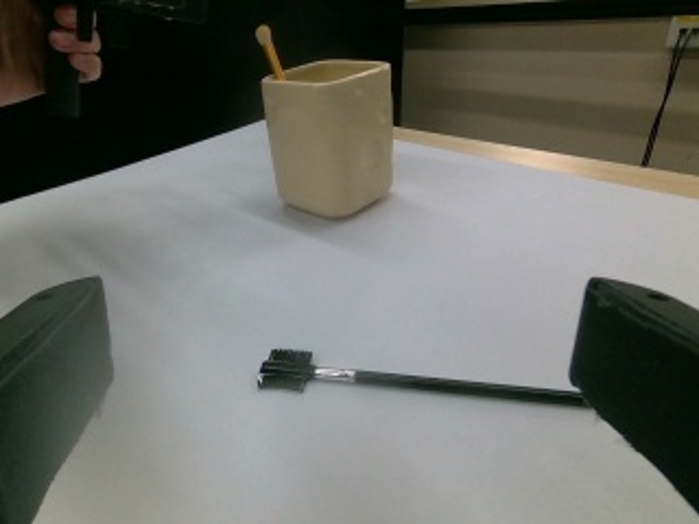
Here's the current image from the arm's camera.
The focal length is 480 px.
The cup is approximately 9.8 cm in width.
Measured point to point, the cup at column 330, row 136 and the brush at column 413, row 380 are 19.4 cm apart.
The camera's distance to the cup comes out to 34.7 cm.
